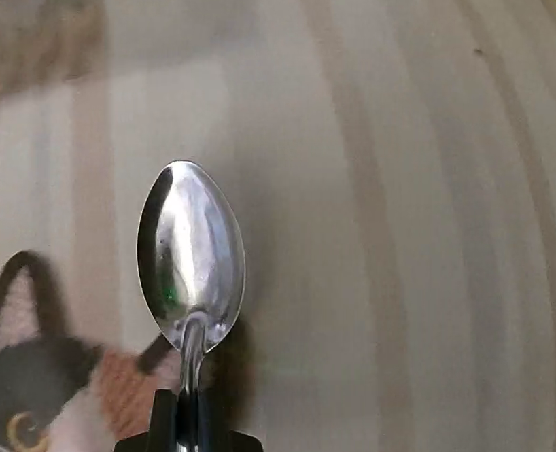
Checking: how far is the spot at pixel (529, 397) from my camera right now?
14.5 centimetres
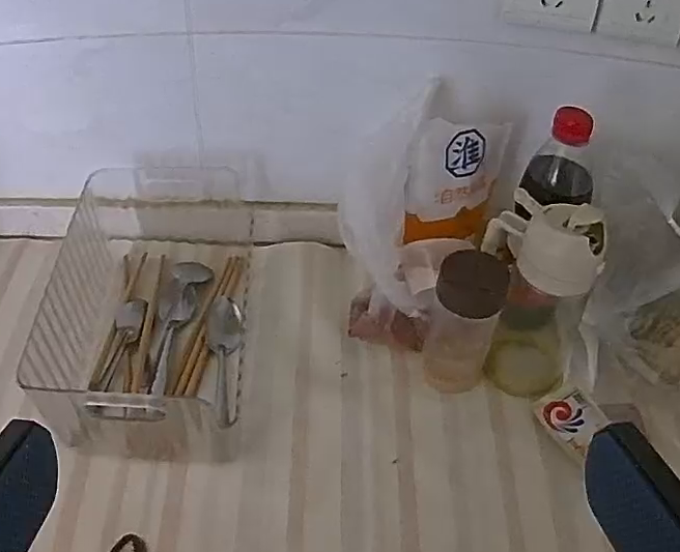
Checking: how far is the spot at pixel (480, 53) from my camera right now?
52.2 centimetres
